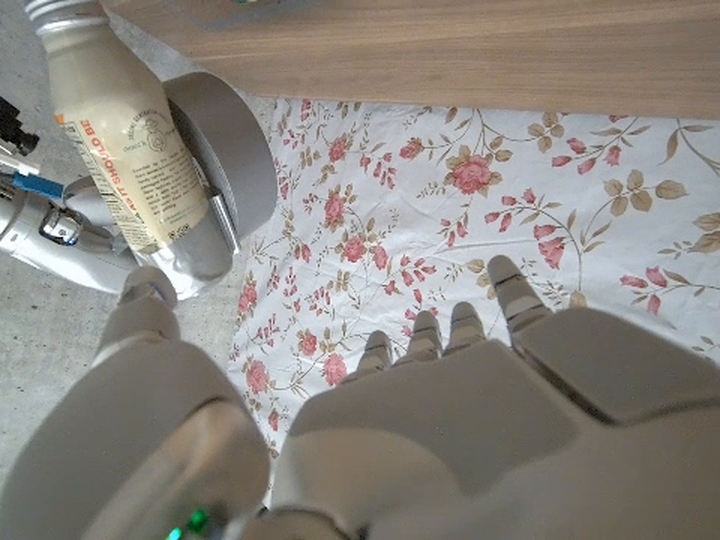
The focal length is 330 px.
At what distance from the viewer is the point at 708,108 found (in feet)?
1.260

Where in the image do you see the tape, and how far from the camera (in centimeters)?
(228, 150), 24.1 centimeters

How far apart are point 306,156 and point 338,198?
0.153 metres

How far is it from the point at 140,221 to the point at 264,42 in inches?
18.70

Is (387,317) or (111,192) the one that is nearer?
(111,192)

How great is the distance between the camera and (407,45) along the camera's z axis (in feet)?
1.407

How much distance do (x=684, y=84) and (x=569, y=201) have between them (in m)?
0.141

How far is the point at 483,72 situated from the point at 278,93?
0.521 meters

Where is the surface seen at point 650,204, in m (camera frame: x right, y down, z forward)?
(0.324, -0.067, 0.423)

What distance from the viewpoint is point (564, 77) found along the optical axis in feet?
1.308

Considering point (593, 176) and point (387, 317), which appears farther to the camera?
point (387, 317)

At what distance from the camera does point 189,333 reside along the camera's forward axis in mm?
947

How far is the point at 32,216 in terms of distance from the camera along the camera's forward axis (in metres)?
0.216

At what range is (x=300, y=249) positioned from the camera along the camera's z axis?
0.774 meters

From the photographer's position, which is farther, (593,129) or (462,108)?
(462,108)

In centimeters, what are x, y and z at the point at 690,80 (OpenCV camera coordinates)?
(29.8, -15.9, 34.9)

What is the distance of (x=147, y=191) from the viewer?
0.184 m

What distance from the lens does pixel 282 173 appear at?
2.751ft
